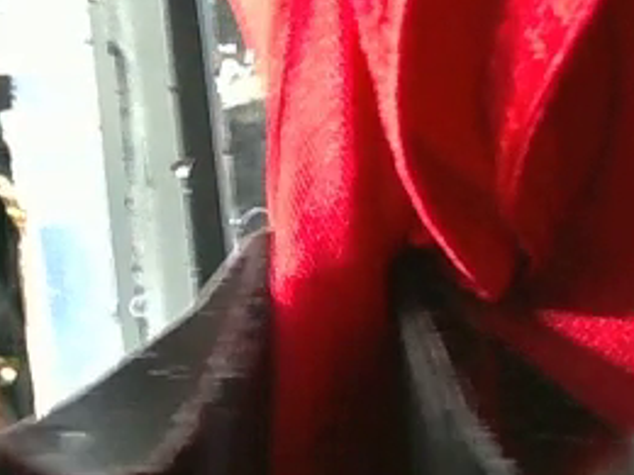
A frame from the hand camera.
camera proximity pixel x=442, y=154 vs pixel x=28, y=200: pixel x=442, y=154
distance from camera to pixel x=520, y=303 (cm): 11.5
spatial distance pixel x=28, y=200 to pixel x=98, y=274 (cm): 29.5
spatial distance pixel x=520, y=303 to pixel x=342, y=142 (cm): 2.9
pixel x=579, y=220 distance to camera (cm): 10.7
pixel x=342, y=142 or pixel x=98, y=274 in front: pixel x=342, y=142
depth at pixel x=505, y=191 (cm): 10.1
